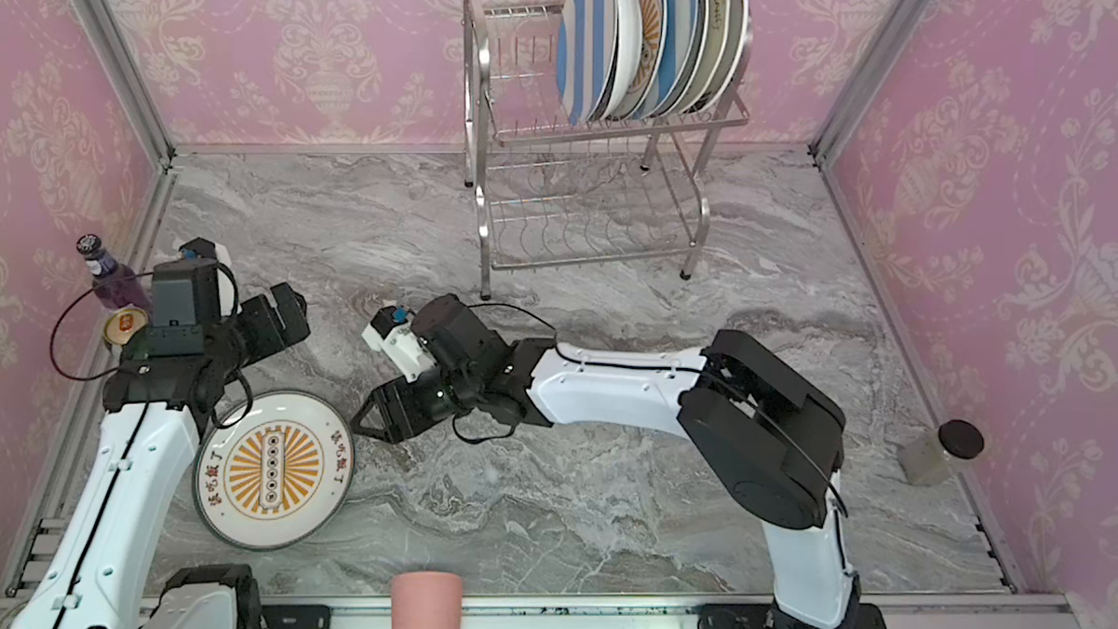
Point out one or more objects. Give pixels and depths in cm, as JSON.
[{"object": "pink cup", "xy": [426, 604], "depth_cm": 72.7}, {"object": "purple drink bottle", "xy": [115, 284], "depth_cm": 89.5}]
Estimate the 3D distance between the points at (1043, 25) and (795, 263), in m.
0.430
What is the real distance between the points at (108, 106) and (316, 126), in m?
0.336
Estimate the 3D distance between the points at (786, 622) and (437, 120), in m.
0.866
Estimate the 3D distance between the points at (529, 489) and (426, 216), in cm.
46.3
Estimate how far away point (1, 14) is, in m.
0.850
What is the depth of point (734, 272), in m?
1.075
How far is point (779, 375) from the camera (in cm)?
53.2
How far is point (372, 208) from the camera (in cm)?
115.7
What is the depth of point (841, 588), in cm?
61.8
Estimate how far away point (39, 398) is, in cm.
93.2
